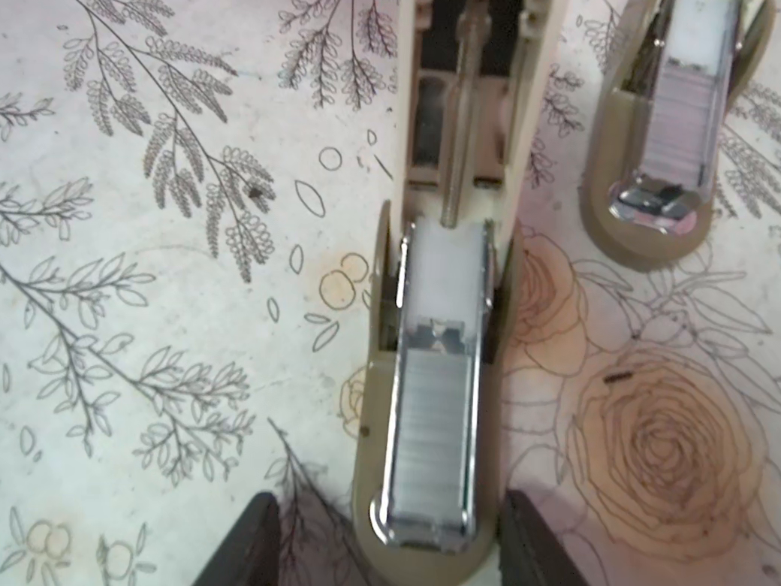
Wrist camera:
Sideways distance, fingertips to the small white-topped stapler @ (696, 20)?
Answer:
right: 72 millimetres
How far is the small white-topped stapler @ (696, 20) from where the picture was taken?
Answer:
116 millimetres
